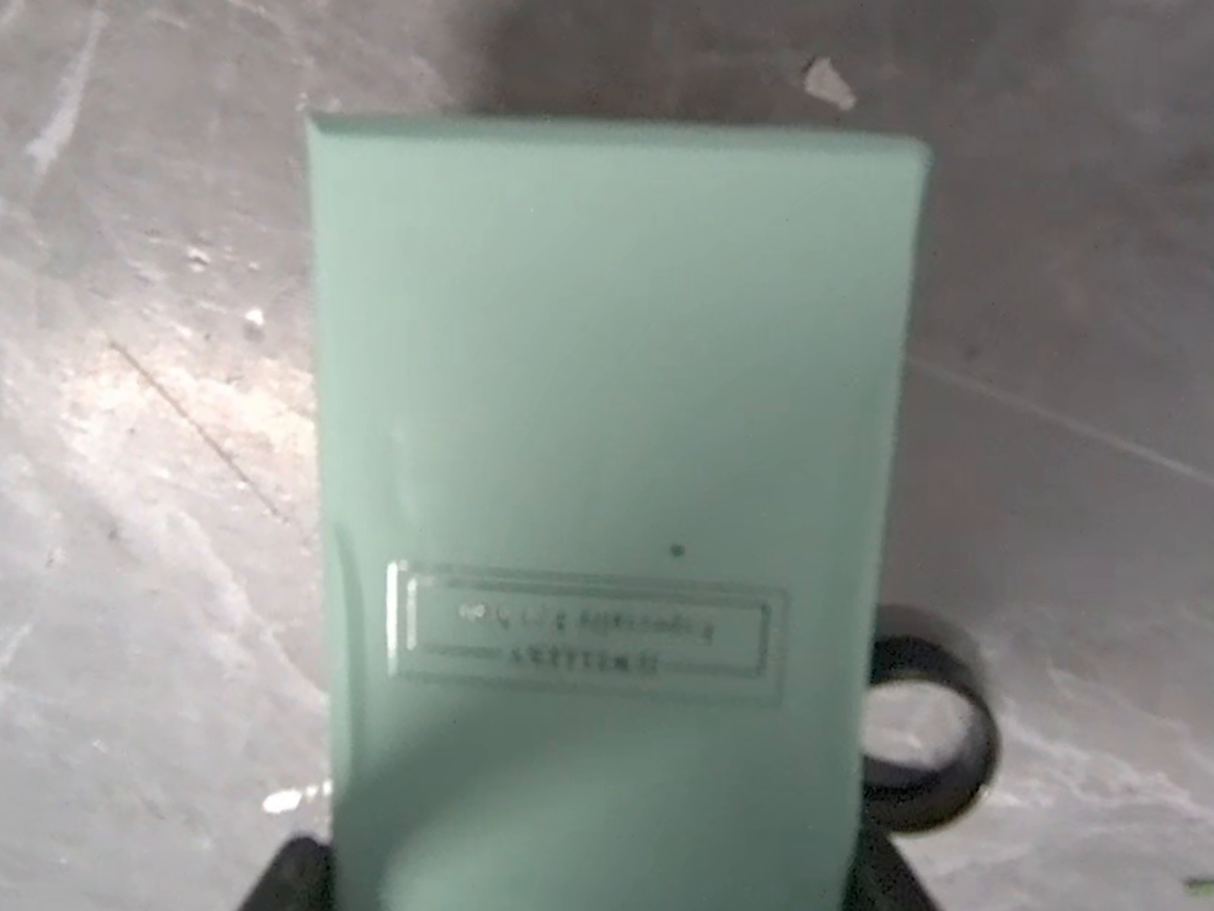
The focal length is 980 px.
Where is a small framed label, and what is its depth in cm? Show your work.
Location: (526, 629)
Edge pixels: (387, 620), (783, 647)
Apparent span = √((783 - 387)² + (647 - 620)²) = 397 px
Physical span ≈ 3.4 cm
Depth = focal length × physical span / apparent span = 980 × 3.4 / 397 = 8.4 cm
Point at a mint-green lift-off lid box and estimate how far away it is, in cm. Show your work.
Location: (651, 459)
Edge pixels: (324, 542), (875, 595)
Apparent span = √((875 - 324)² + (595 - 542)²) = 554 px
Physical span ≈ 4.7 cm
Depth = focal length × physical span / apparent span = 980 × 4.7 / 554 = 8.3 cm
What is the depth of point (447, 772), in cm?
8.7
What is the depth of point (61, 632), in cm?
13.3
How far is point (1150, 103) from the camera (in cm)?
10.5
